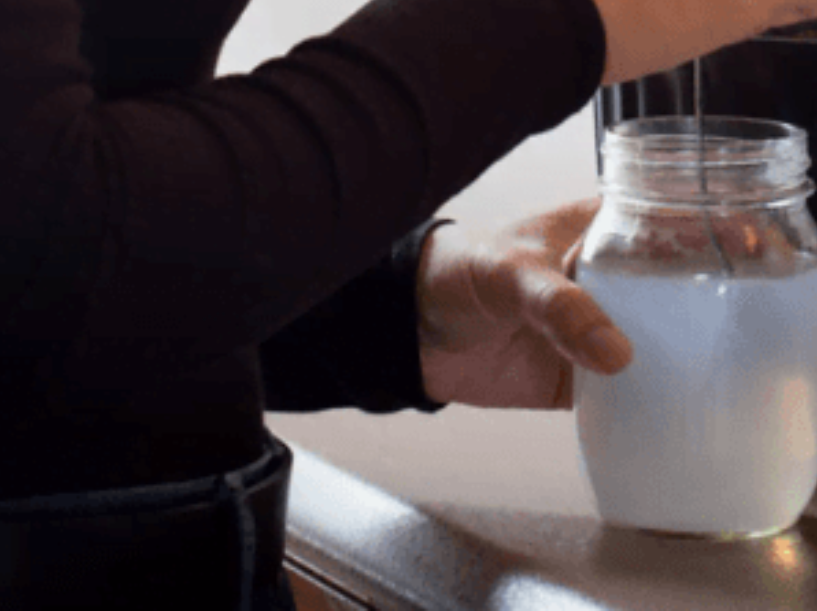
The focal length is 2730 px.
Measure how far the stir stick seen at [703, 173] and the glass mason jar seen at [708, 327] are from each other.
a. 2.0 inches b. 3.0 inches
a. 2.0 inches
